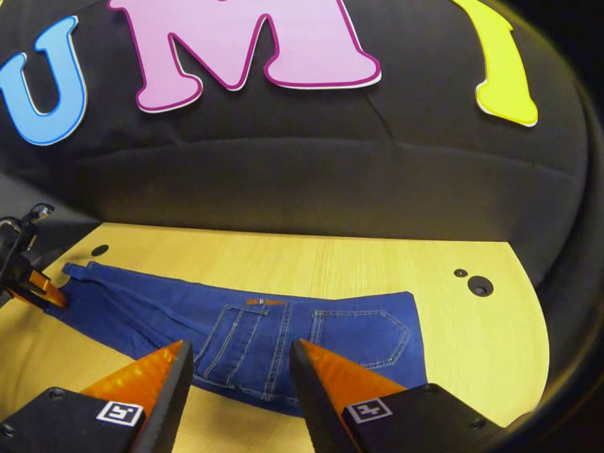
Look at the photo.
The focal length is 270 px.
**Question:** Which has the lower depth value, the black cloth wall located at [280, 176] or the back pocket located at [361, 334]? Reply in plain English.
**Answer:** The back pocket is nearer the lens.

**Question:** which is deeper the point at [280, 208] or the point at [238, 300]
Reply in plain English.
**Answer:** The farther one is the point at [280, 208].

**Question:** Please compute the straight-line distance between the back pocket located at [361, 334] and the point at [92, 155]. I need it in mm. Reply in plain English.
**Answer:** I'd say 632 millimeters.

**Question:** For the point at [274, 58] and the point at [183, 158], which is farther from the camera? Reply in plain English.
**Answer:** It's the point at [183, 158].

**Question:** Estimate the camera's range to the point at [92, 155]. I need it in mm. Reply in plain English.
**Answer:** Roughly 407 millimeters.

**Question:** need distance the black cloth wall located at [280, 176] to the point at [40, 345]
I need it in mm. Reply in plain English.
**Answer:** ~594 millimeters

**Question:** What is the Euclidean distance between the point at [186, 255] and the point at [274, 58] in mm? Reply in plain English.
**Answer:** Approximately 467 millimeters.

